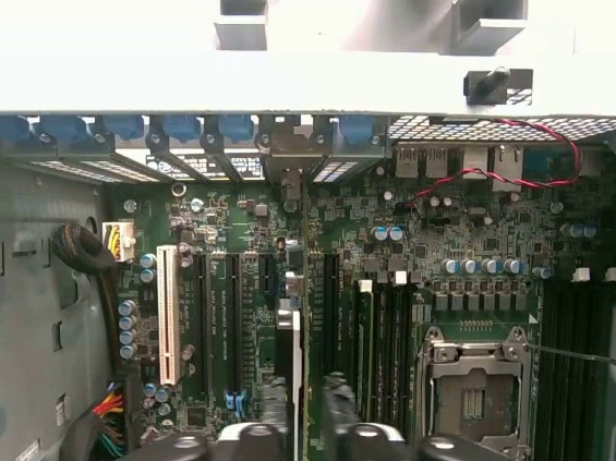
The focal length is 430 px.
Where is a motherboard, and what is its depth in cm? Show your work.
Location: (414, 296)
Edges: (126, 361), (597, 306)
Size in the image = √((597 − 126)² + (361 − 306)²) = 474 px
Physical size ≈ 30.7 cm
Depth = focal length × physical size ÷ size in the image = 430 × 30.7 ÷ 474 = 27.9 cm
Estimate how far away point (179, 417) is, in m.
0.280
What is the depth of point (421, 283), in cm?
27.3
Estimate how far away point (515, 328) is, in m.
0.278
